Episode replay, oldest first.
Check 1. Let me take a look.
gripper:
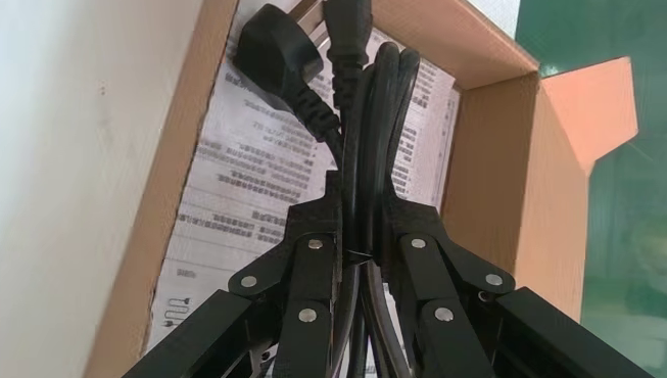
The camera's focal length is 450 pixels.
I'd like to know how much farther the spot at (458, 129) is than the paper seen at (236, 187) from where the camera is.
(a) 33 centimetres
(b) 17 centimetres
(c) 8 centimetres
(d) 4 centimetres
(c) 8 centimetres
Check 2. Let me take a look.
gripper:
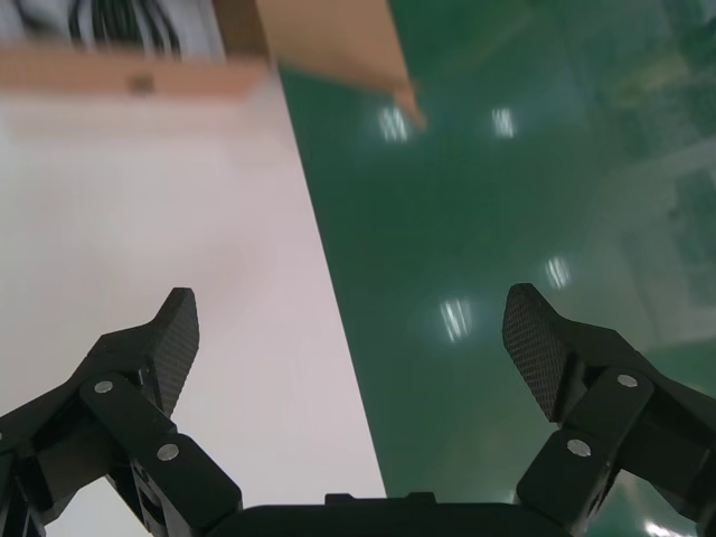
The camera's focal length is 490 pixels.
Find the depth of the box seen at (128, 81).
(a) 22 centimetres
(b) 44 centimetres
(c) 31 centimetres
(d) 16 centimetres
(c) 31 centimetres
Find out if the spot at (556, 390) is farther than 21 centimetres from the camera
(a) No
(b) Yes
(a) No
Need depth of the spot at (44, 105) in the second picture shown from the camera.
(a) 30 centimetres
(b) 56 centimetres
(a) 30 centimetres
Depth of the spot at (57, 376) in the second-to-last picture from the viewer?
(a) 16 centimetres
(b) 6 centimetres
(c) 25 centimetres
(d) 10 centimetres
(a) 16 centimetres
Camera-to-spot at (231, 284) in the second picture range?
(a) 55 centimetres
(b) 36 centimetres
(b) 36 centimetres
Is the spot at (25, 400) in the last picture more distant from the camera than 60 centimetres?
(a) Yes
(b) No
(b) No
